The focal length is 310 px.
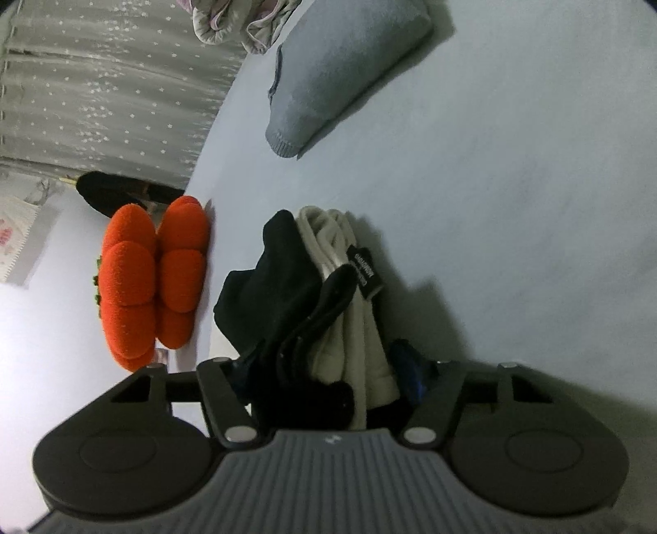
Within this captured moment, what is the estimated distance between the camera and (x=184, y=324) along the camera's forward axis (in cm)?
58.7

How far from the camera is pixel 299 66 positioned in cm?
21.7

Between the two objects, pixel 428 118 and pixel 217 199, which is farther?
pixel 217 199

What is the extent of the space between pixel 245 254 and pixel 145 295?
0.29m

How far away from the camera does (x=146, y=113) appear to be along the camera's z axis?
6.056 ft

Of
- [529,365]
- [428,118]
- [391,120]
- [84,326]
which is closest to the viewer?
[529,365]

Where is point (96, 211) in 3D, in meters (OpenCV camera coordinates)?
(-2.128, -0.549, 2.113)

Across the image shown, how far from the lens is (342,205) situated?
8.31 inches

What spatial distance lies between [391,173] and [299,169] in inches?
5.40

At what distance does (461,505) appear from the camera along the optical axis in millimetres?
35

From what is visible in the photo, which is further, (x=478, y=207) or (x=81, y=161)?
(x=81, y=161)

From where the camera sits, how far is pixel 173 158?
88.41 inches

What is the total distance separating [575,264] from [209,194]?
0.81 metres

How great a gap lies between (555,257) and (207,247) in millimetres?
621

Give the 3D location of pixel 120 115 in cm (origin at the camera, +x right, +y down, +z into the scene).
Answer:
(-169.2, -126.3, 176.9)

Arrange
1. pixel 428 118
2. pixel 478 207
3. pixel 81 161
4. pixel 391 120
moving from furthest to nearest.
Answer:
pixel 81 161 > pixel 391 120 > pixel 428 118 > pixel 478 207

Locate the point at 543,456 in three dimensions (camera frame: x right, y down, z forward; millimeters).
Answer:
(42, 36, 40)

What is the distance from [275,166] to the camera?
0.35 meters

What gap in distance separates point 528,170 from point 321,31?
0.20 m

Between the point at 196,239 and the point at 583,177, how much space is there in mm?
623

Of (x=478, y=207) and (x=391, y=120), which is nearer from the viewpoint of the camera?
(x=478, y=207)

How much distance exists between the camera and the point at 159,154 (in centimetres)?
217.1

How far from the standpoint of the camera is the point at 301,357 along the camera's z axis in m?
0.11
